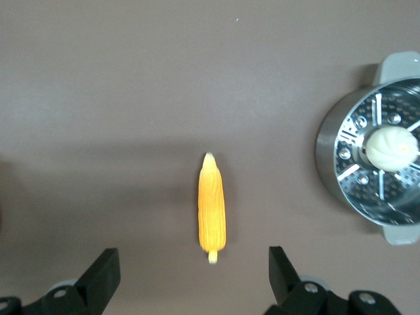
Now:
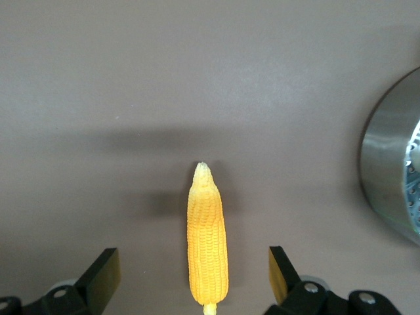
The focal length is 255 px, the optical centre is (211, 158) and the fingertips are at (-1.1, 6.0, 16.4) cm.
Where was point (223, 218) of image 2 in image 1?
[222, 190]
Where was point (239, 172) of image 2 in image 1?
[234, 160]
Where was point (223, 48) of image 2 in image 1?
[223, 77]
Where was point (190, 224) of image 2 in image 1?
[200, 195]
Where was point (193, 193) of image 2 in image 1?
[202, 173]
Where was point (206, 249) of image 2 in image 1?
[211, 211]
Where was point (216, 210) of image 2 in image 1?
[218, 185]
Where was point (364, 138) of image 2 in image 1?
[317, 137]
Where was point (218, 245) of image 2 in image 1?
[219, 208]
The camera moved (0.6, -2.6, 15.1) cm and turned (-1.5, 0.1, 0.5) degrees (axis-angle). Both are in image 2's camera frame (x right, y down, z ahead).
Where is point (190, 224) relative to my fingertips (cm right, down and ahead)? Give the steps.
In image 1: (200, 195)
Lens distortion: small
With the camera's turn undone = (200, 195) rotated by (1.5, -0.1, -0.5) degrees = (200, 188)
Parallax in y = 188 - 224 = -36 px
Pixels from centre = 188 - 158 = 30 px
Depth = (focal length * move down - pixels from centre * move ahead) / parallax = (255 * (-2.6) - 30 * 15.1) / (-36) = (-663 - 453) / (-36) = -1116 / (-36) = 31.0 cm
Right of the camera = (x - centre x) * depth / focal length = (190 - 211) * 31.0 / 255 = -2.6 cm
Down from the camera = (y - centre y) * depth / focal length = (224 - 158) * 31.0 / 255 = 8.0 cm
Offset = (right, down, depth) - fingertips = (-2.6, 8.0, 31.0) - (-1.1, 6.0, 16.4) = (-1.5, 2.0, 14.6) cm
Between the fingers? no
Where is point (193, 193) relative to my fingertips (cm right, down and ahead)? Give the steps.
In image 1: (202, 173)
Lens distortion: small
With the camera's turn undone = (202, 173) rotated by (1.5, -0.1, -0.5) degrees = (202, 166)
Parallax in y = 166 - 193 = -27 px
Pixels from centre = 166 - 158 = 8 px
Depth = (focal length * move down - pixels from centre * move ahead) / parallax = (255 * (-2.6) - 8 * 15.1) / (-27) = (-663 - 120.8) / (-27) = -783.8 / (-27) = 29.0 cm
Right of the camera = (x - centre x) * depth / focal length = (193 - 211) * 29.0 / 255 = -2.0 cm
Down from the camera = (y - centre y) * depth / focal length = (193 - 158) * 29.0 / 255 = 4.0 cm
Offset = (right, down, depth) - fingertips = (-2.0, 4.0, 29.0) - (-1.1, 6.0, 16.4) = (-0.9, -2.0, 12.6) cm
Between the fingers? no
